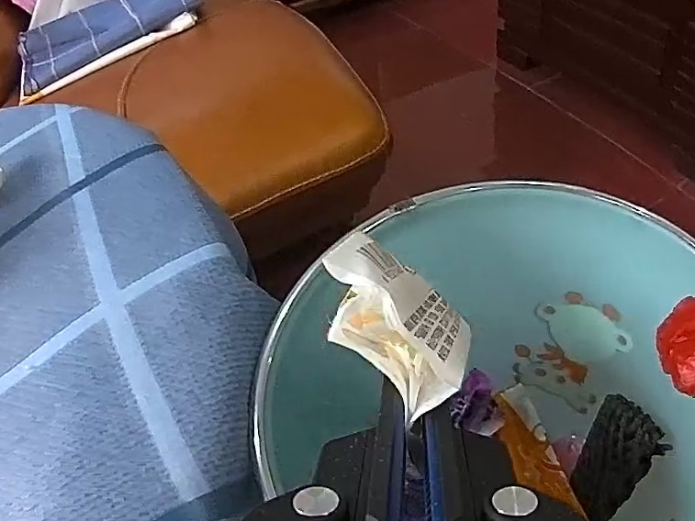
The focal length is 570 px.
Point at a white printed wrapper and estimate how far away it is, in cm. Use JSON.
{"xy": [392, 317], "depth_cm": 11.1}
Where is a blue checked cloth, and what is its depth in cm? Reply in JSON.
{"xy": [66, 45], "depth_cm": 88.4}
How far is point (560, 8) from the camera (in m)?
1.245
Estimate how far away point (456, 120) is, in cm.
135.9
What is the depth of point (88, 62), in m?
0.868
